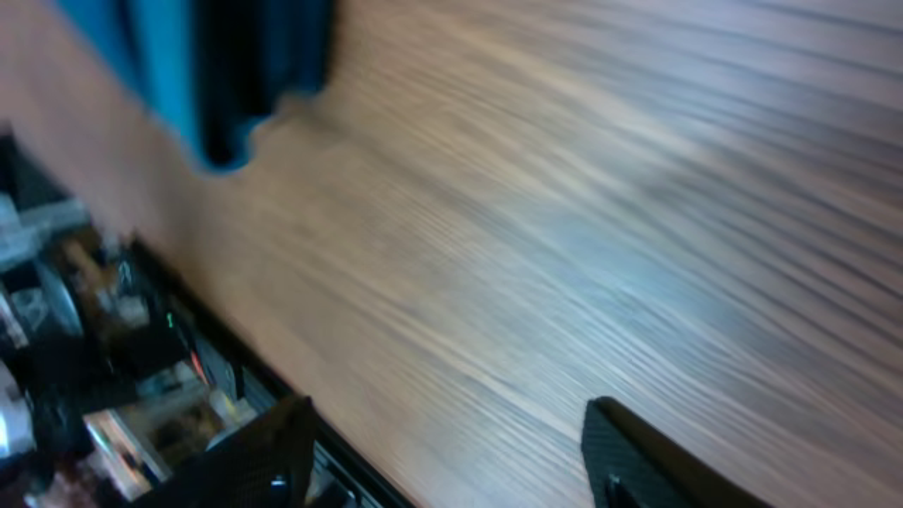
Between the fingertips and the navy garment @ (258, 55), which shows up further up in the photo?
the navy garment @ (258, 55)
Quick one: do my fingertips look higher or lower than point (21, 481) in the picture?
higher
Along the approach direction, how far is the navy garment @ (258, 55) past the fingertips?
roughly 16.4 cm
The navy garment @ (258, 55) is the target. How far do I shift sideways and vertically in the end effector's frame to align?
left 9.1 cm / up 6.6 cm
